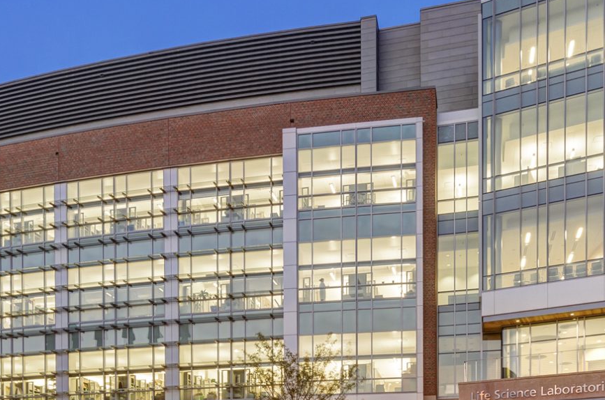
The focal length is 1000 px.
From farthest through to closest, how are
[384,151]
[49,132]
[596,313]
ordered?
[49,132] > [384,151] > [596,313]

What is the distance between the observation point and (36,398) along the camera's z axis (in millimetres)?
59745

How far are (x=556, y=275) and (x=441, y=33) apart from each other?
655 inches

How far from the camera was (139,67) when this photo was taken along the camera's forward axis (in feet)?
206

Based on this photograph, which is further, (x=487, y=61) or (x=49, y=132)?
(x=49, y=132)

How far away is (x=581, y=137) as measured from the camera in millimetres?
45313

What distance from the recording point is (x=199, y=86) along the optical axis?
61.5 m

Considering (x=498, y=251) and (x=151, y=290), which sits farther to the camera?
(x=151, y=290)

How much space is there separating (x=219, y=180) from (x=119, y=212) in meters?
6.78

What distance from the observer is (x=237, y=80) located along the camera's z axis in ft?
199

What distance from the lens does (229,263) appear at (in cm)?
5585

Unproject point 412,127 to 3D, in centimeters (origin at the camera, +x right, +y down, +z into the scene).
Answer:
(565, -372, 5244)

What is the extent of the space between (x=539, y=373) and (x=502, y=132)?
11340 millimetres

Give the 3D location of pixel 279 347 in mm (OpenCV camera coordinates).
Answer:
(-1194, 7585, 51075)

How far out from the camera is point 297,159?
54.3 metres

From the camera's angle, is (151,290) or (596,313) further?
(151,290)

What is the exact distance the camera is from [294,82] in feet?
196

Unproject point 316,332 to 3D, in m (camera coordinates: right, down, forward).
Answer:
(0.72, 7.01, 52.58)

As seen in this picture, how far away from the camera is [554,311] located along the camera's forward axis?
44.8 metres

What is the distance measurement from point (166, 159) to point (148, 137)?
1857 millimetres

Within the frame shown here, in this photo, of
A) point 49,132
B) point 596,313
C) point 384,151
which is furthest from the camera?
point 49,132

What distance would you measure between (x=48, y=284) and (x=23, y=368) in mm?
5509

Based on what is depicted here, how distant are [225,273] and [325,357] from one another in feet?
27.4
